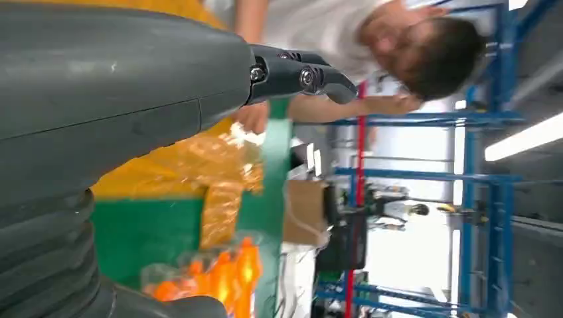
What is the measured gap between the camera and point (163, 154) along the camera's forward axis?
16.58 inches

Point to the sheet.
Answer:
(200,159)
